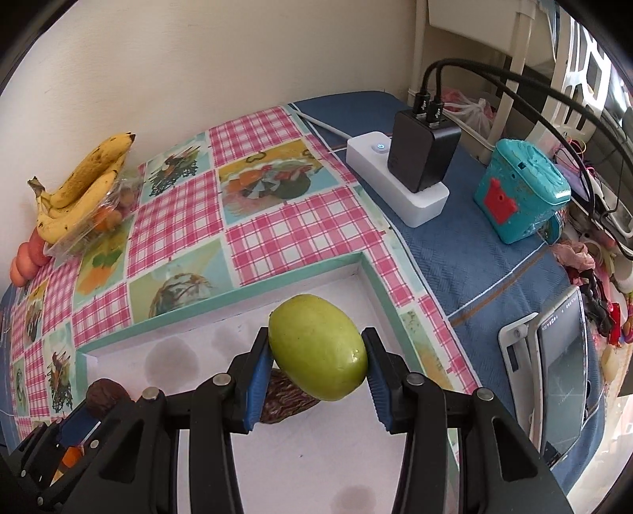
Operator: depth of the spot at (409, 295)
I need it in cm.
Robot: Approx. 17.4 centimetres
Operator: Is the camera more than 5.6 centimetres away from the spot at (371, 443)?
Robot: Yes
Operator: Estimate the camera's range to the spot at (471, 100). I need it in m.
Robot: Approx. 0.278 metres
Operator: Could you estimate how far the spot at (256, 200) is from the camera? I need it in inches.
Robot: Approx. 8.5 inches
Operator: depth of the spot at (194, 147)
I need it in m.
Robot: Approx. 0.292 metres
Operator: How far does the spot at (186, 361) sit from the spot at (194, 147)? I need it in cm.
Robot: Approx. 29.5 centimetres
